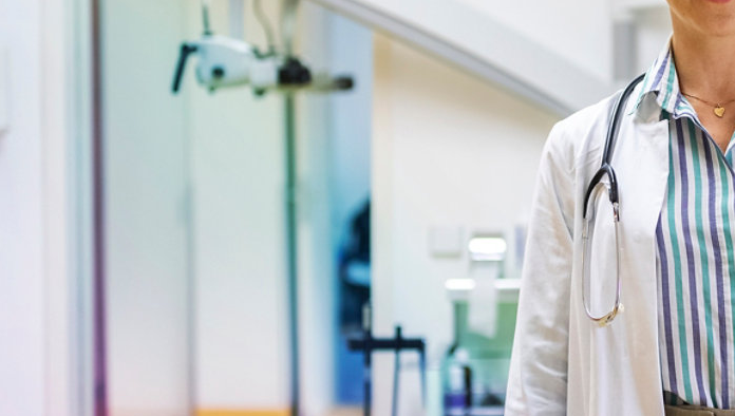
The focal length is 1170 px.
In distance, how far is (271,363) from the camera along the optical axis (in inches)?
154

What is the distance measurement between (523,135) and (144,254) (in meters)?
1.53

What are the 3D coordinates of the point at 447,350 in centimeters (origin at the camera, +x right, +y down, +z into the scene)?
(19, 34, 285)

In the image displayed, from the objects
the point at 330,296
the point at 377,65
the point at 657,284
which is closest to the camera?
the point at 657,284

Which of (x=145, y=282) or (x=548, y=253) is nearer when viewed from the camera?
(x=548, y=253)

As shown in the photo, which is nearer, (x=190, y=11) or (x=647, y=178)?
(x=647, y=178)

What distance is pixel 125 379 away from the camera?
13.4ft

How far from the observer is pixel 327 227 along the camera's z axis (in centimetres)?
340

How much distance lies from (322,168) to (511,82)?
0.88 m

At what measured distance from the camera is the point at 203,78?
113 inches

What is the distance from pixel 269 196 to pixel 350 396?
0.66 metres

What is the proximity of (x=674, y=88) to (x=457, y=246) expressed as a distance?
5.54ft

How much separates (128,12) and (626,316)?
265cm

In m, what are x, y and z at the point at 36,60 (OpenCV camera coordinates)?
(-0.82, -0.37, 3.01)

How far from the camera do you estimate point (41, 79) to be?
3.02 meters

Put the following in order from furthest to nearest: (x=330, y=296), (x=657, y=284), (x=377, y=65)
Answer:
(x=330, y=296) > (x=377, y=65) > (x=657, y=284)

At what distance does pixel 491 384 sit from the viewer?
285 cm

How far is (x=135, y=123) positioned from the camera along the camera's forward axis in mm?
3660

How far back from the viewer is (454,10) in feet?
8.44

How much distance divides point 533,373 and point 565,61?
4.84 feet

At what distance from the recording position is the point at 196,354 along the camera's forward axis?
403 centimetres

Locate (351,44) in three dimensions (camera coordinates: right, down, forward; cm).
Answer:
(-4, -43, 307)
